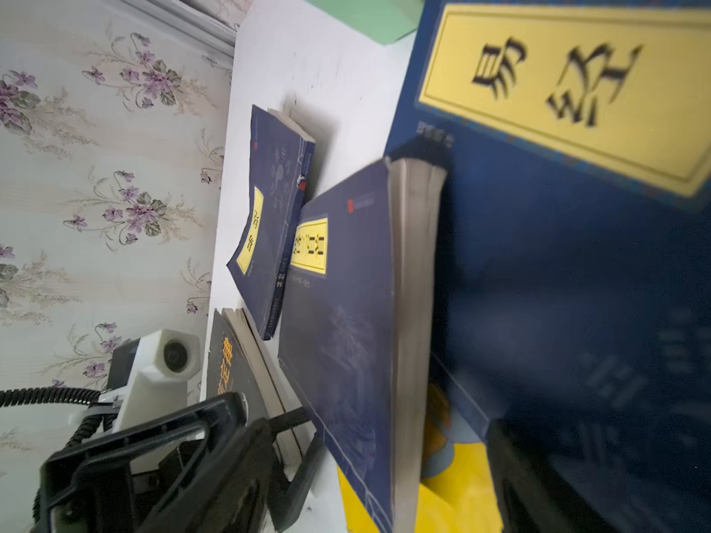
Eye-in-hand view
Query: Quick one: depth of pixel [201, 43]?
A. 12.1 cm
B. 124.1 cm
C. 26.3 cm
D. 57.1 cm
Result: D
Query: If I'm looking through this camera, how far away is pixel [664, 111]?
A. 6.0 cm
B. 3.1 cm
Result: A
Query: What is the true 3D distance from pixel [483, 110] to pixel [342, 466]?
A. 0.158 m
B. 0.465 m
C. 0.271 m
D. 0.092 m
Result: A
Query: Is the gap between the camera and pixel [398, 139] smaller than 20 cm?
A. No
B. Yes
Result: B
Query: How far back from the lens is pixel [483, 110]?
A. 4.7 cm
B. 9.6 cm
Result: B
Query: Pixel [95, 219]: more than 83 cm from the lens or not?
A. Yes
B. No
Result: B
